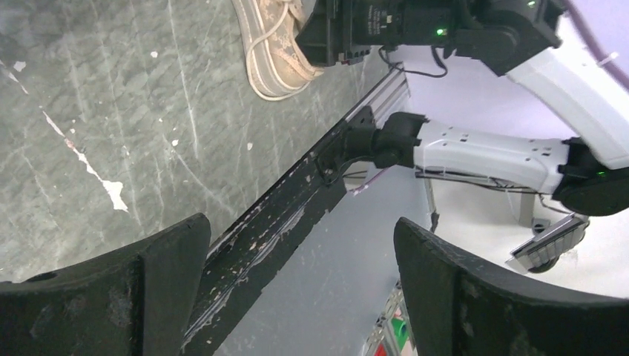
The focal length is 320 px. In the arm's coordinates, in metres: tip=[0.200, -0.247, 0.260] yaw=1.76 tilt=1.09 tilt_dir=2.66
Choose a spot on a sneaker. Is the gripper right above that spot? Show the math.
Sneaker: pixel (280, 70)
Where the gripper would land: (108, 176)
Error right in the image ≈ 0.215 m
Error up in the image ≈ 0.134 m
Image right, in the arm's axes = (cos(yaw), sin(yaw)) = (cos(1.76), sin(1.76)) = (-0.188, 0.982)
Image up, in the arm's axes = (-sin(yaw), cos(yaw)) = (-0.982, -0.188)
Move = error right × image right + error up × image up = 0.215 × (-0.188, 0.982) + 0.134 × (-0.982, -0.188) = (-0.172, 0.186) m
New position = tip + move = (0.200, -0.247) + (-0.172, 0.186) = (0.028, -0.061) m
Length of the move = √((-0.172)² + 0.186²) = 0.253 m
Lined up (within 0.02 m)? 0.253 ≥ 0.02, so no
